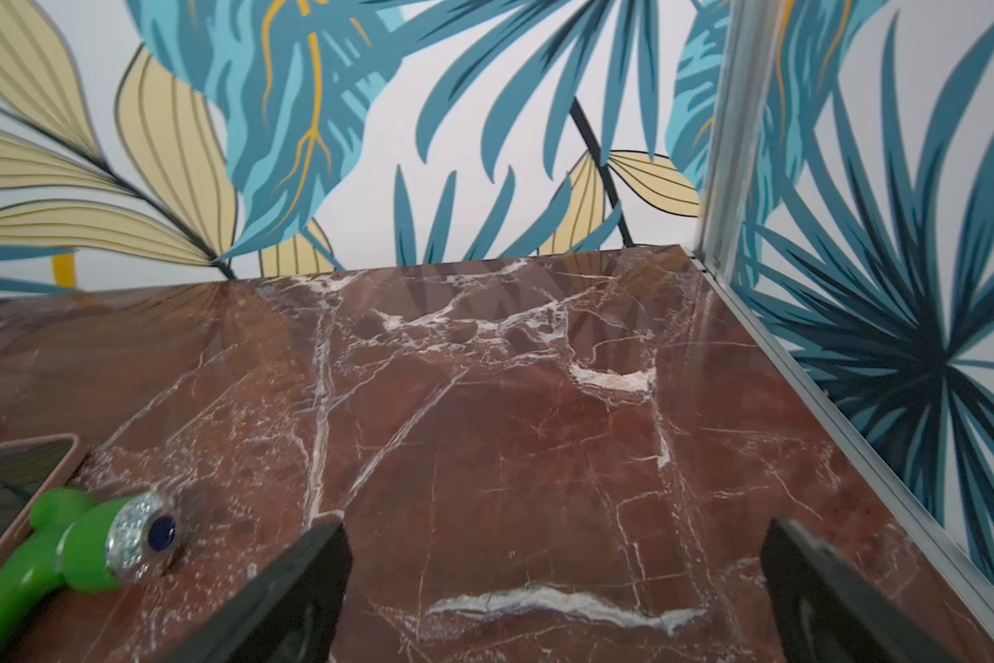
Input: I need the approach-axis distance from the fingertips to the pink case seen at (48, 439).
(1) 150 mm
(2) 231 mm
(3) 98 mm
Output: (1) 150 mm
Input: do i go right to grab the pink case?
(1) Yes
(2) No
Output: (2) No
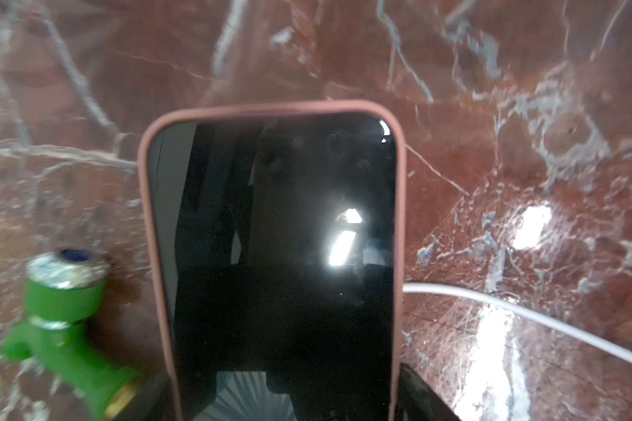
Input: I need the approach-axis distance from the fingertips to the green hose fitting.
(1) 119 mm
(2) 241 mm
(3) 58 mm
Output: (3) 58 mm
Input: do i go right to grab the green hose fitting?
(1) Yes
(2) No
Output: (2) No
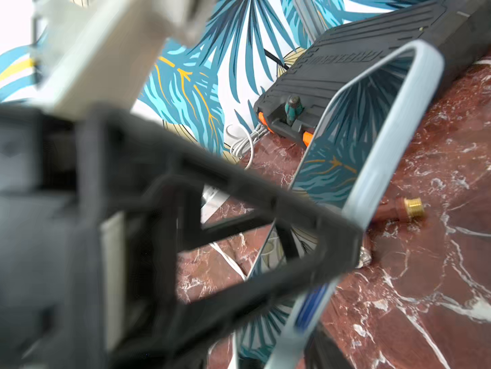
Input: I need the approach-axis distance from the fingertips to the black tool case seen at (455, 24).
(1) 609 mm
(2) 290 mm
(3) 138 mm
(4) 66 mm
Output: (2) 290 mm
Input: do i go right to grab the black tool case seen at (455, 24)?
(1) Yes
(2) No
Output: (1) Yes
